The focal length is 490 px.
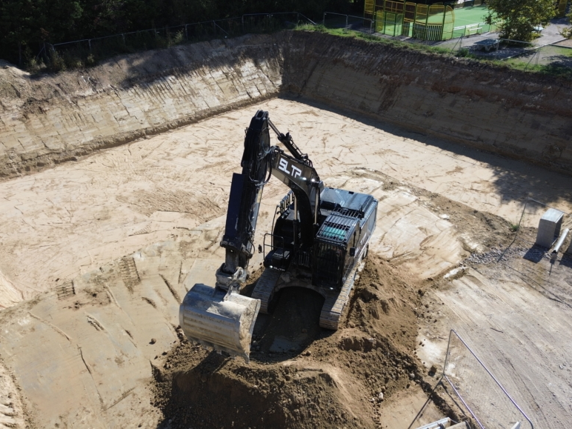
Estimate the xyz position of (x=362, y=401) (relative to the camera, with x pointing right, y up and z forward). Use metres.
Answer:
(1.53, -3.74, 9.79)

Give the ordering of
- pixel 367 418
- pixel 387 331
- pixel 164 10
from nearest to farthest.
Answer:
pixel 367 418, pixel 387 331, pixel 164 10

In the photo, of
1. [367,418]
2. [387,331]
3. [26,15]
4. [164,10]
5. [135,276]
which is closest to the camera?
[367,418]

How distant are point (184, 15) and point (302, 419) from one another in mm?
25477

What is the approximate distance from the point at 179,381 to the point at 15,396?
141 inches

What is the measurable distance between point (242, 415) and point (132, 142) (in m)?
16.3

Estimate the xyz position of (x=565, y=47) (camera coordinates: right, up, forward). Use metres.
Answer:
(14.52, 8.67, 25.83)

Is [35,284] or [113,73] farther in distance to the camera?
[113,73]

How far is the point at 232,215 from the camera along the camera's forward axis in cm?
847

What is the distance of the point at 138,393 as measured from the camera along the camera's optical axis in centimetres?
1050

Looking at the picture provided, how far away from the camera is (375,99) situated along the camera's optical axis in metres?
25.7

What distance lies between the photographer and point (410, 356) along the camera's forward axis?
10868 millimetres

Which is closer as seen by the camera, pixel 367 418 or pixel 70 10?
pixel 367 418

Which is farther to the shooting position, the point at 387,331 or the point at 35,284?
the point at 35,284

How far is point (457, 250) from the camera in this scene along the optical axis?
1515cm

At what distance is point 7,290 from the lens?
13626 mm

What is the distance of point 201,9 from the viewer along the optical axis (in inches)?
1110

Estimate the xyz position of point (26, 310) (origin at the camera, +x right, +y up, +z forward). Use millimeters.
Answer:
(-6666, -2472, 12299)

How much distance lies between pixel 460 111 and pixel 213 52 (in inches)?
534

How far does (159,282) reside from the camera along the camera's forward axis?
13719 mm

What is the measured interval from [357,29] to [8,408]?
28649mm

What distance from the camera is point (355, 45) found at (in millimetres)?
27735

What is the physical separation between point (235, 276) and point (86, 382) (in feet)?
16.7
